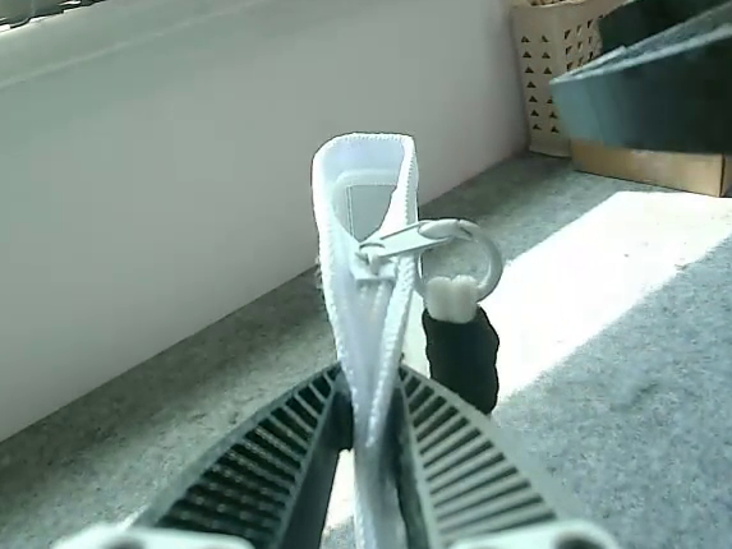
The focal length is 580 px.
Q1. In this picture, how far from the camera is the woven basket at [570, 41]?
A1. It's about 0.619m away.

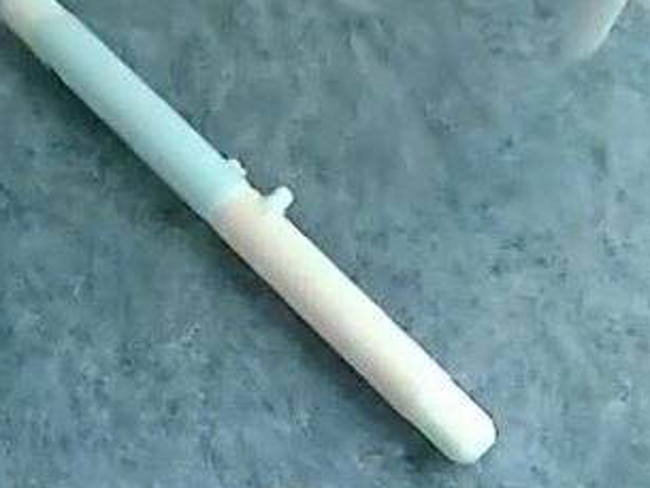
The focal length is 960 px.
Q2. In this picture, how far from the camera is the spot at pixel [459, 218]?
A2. It's about 0.208m away.

